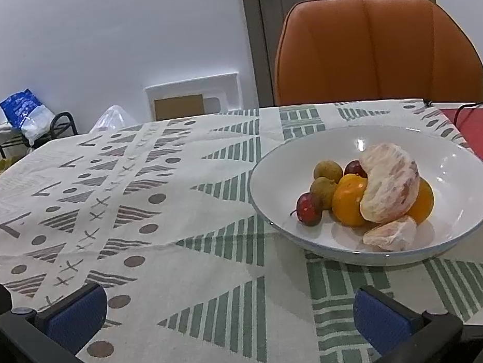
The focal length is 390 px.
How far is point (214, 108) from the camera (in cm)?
180.4
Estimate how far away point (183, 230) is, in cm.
33.9
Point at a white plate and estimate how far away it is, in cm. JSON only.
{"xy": [456, 173], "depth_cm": 29.6}
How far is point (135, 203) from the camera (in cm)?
39.1
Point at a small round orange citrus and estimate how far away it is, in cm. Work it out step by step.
Position in the image: (347, 197)
Opposite edges: (348, 226), (350, 174)
Size in the image = √((350 - 348)² + (226 - 174)²) = 52 px
True size ≈ 4.1 cm
Depth = focal length · true size / size in the image = 390 · 4.1 / 52 = 30.7 cm
